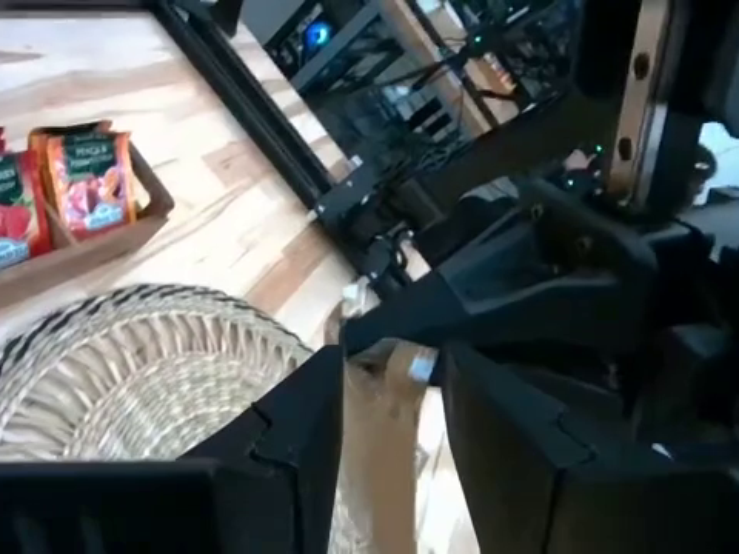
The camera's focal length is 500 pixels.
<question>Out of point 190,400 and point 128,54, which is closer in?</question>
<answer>point 190,400</answer>
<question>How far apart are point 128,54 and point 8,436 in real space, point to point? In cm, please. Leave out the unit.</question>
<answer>40.4</answer>
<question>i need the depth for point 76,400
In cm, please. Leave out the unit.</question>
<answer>30.8</answer>
